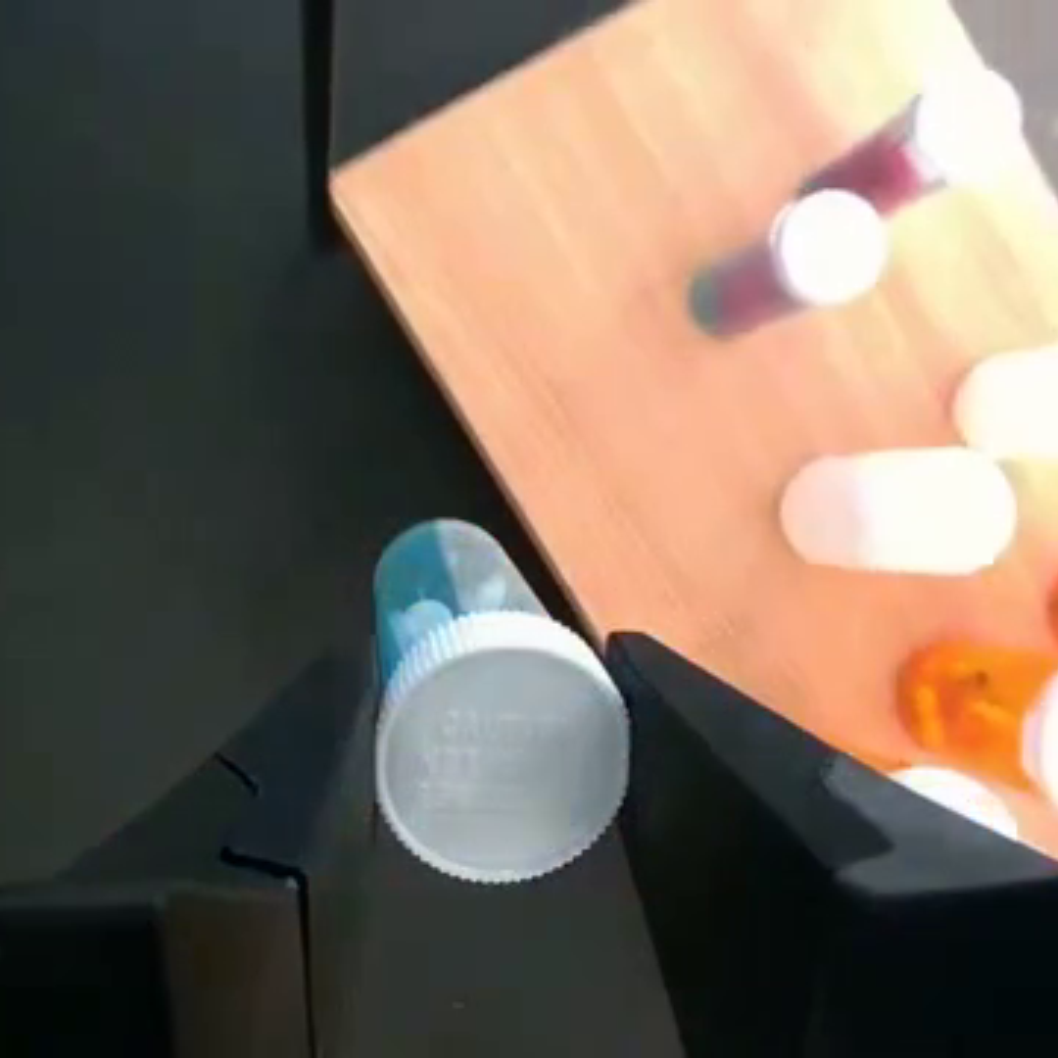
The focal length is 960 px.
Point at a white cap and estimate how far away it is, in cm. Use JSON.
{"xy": [504, 733], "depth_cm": 9.2}
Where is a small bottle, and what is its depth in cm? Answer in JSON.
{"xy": [812, 265], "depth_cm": 22.8}
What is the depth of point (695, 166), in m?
0.288
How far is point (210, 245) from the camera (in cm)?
31.8
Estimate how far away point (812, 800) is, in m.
0.067
